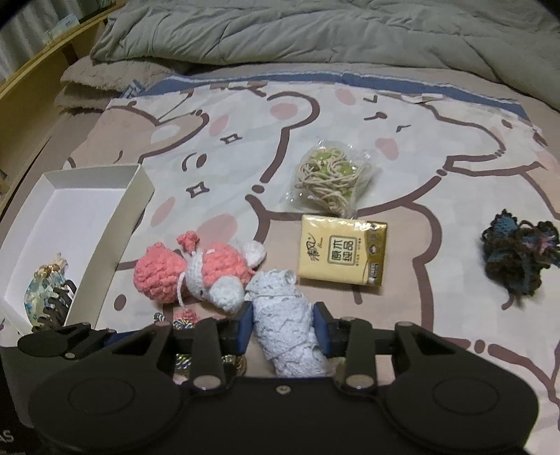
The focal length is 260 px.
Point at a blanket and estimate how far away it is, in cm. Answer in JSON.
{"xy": [220, 149], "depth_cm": 34.3}
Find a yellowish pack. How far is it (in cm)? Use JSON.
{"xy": [339, 250], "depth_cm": 20.8}
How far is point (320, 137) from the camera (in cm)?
32.6
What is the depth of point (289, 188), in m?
0.29
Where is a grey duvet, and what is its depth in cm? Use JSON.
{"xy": [325, 35], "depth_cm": 44.9}
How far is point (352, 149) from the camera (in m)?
0.31
